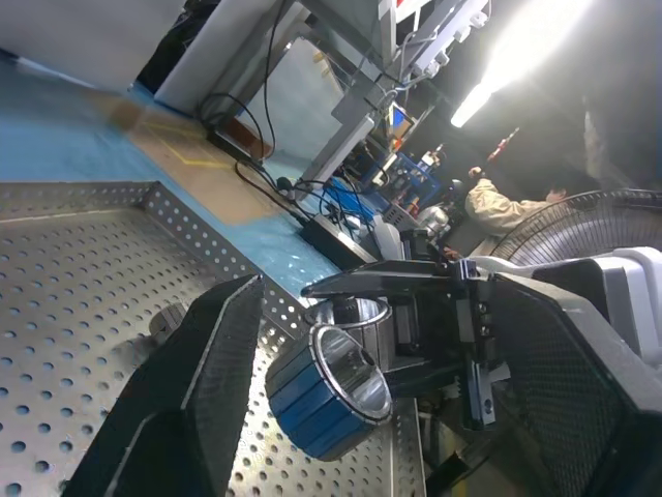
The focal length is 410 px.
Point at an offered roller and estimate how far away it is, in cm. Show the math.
Location: (328, 387)
Edges: (290, 347), (363, 440)
Span in the image = sqrt((363 - 290)^2 + (440 - 347)^2) = 118 px
Real span: about 3.5 cm
Depth = focal length * real span / span in the image = 410 * 3.5 / 118 = 12.2 cm
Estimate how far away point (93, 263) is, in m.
0.327
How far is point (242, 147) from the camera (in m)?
1.015
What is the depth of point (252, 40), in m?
0.969
